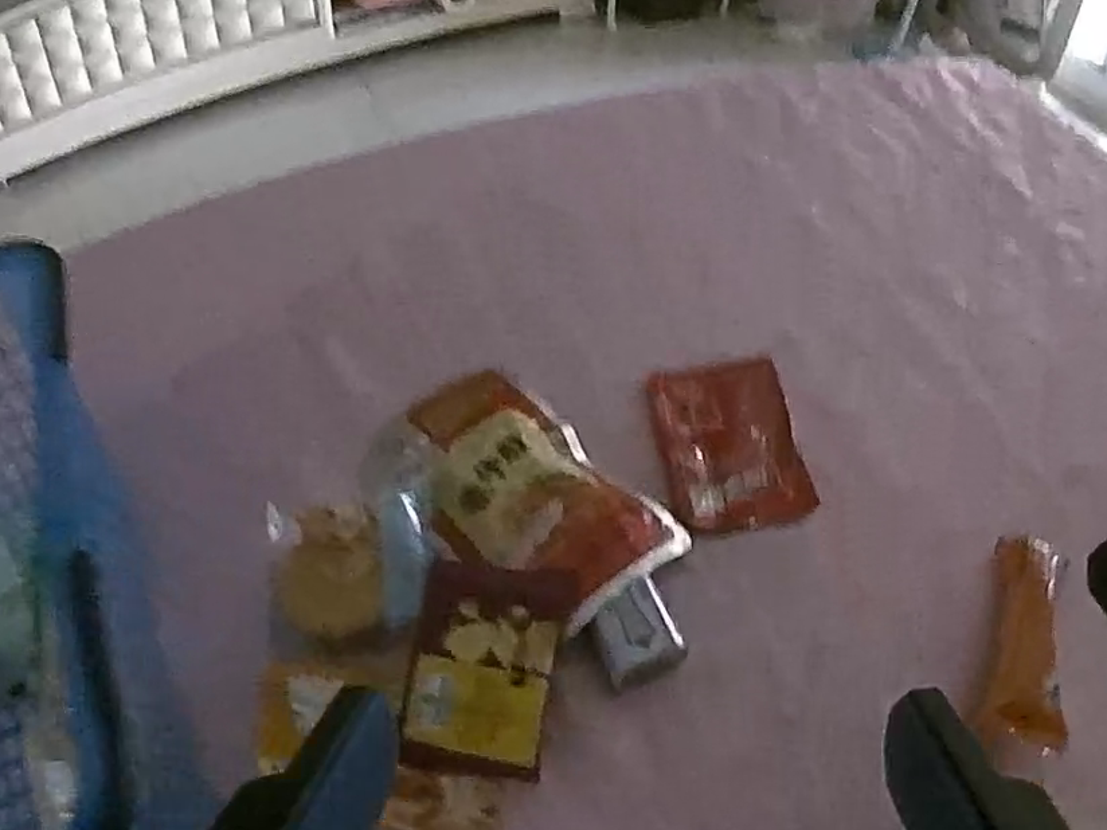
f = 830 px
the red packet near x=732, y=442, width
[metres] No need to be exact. 0.06 metres
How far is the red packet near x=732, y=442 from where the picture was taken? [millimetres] 348 millimetres
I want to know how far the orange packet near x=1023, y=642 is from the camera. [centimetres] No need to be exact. 28 centimetres
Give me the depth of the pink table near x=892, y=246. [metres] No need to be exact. 0.45 metres
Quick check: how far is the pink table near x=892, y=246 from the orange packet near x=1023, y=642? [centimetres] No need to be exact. 26 centimetres
